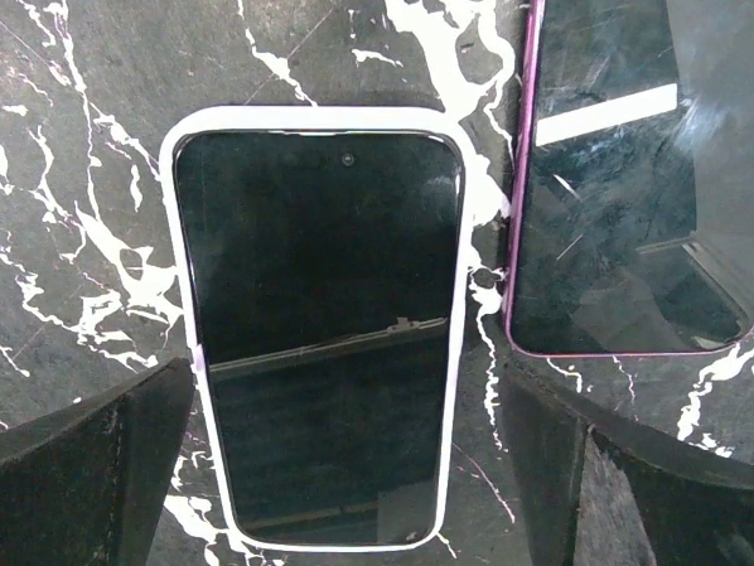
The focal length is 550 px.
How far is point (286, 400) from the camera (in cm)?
16.2
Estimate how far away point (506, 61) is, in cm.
12.6
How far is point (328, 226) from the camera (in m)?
0.135
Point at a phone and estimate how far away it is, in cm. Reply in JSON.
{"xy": [320, 223], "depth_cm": 13.5}
